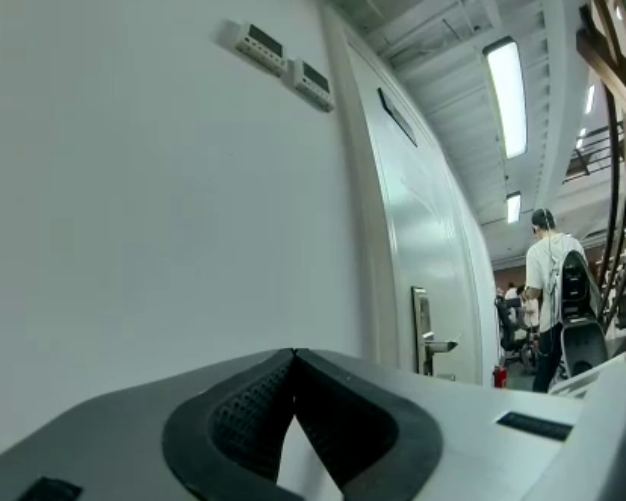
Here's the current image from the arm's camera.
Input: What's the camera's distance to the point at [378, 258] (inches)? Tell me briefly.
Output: Measured from the camera, the point at [378, 258] is 13.9 in away.
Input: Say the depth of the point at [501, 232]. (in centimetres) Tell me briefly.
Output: The estimated depth of the point at [501, 232] from the camera is 406.8 cm.
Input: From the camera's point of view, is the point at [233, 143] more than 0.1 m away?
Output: yep
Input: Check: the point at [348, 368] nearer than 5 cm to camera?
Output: nope
